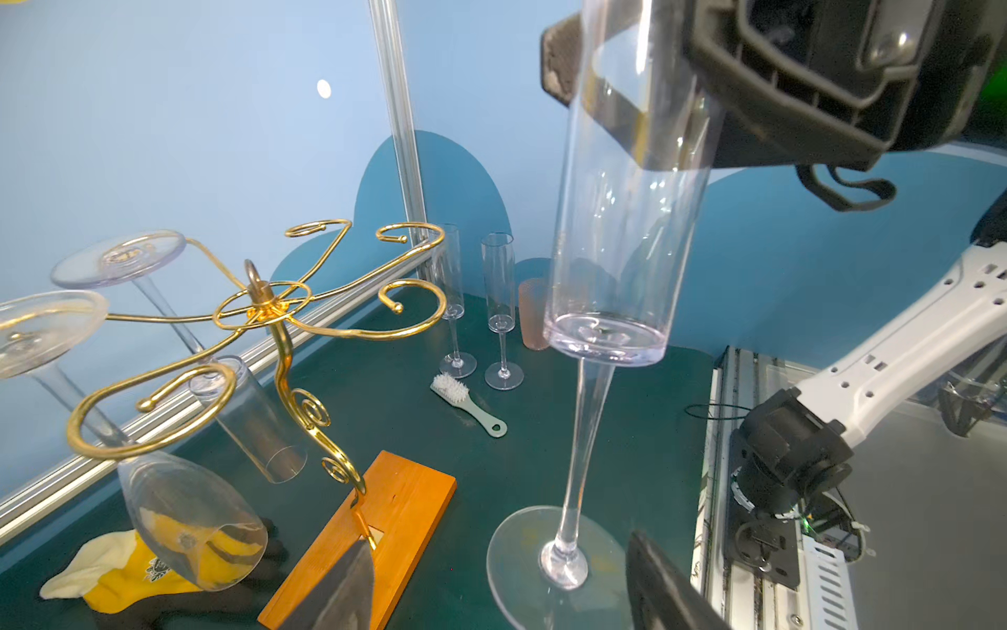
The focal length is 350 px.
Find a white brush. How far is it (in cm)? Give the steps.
Pixel: (446, 386)
Edge pixels: (434, 377), (505, 432)
Size in pixels = √((505 - 434)² + (432 - 377)²) = 90 px
Actual size ≈ 15.8 cm
Distance from the camera = focal length · actual size / size in pixels = 350 · 15.8 / 90 = 61.4 cm
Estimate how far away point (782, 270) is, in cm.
58.7
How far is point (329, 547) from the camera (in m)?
0.406
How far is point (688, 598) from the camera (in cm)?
6.9
